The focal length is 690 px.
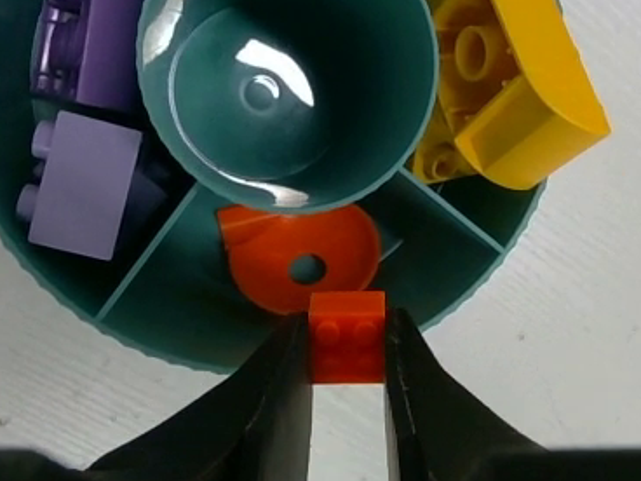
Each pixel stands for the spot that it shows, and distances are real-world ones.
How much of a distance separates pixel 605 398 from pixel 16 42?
0.267m

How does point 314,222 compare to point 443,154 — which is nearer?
point 443,154

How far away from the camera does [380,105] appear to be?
0.588 ft

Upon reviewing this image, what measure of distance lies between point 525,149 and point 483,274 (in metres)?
0.036

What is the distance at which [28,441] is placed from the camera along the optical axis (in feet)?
0.854

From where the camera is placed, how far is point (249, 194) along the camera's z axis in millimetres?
147

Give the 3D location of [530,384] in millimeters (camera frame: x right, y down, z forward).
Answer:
(91, 62, 291)

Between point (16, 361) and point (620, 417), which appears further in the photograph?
point (620, 417)

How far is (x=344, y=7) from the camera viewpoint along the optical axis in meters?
0.177

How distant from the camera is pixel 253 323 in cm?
20.5

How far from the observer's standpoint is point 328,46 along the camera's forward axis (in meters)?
0.207

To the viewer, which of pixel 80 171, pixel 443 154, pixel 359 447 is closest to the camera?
pixel 80 171

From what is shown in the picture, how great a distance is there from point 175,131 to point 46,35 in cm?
8.9

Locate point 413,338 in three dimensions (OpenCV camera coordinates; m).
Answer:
(0.017, 0.017, 0.121)

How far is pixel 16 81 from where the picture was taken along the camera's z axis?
200 millimetres

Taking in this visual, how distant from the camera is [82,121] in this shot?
0.531 ft

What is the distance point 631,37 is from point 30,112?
23.1 centimetres

